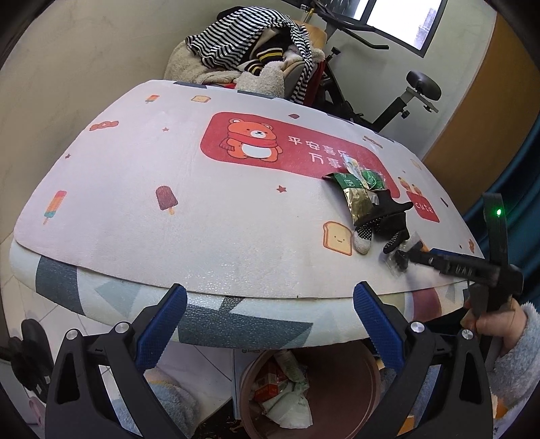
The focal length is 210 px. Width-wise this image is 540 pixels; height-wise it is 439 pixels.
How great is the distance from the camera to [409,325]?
6.4cm

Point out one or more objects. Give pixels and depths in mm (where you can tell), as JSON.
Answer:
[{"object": "chair", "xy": [292, 77], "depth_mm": 598}, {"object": "exercise bike", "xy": [405, 98], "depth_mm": 740}, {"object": "rounded desk", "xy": [141, 176], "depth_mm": 218}, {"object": "orange-brown panel", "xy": [489, 108]}, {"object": "window", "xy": [401, 17]}, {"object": "pale mat", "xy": [236, 216], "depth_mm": 220}]

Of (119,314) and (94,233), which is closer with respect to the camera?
(119,314)

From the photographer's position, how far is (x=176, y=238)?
0.185m

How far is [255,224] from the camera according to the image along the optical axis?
22.0cm

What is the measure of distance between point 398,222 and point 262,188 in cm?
18.8

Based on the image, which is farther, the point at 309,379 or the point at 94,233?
the point at 309,379

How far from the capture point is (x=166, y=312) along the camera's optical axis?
84 millimetres

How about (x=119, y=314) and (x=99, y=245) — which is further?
(x=99, y=245)

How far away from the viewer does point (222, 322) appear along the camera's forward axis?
0.155 m

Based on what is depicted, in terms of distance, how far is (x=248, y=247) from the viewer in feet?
0.659

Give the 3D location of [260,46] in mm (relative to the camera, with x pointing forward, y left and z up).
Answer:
(589, 30, 693)

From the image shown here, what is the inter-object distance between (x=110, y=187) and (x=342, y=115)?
103.4 cm

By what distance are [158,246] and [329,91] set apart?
1.234 m

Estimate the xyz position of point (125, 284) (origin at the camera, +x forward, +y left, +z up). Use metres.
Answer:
(0.146, 0.126, -0.052)

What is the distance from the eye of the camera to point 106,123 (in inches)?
10.33

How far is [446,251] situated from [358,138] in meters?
0.360

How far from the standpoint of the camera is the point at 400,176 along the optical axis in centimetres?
41.3
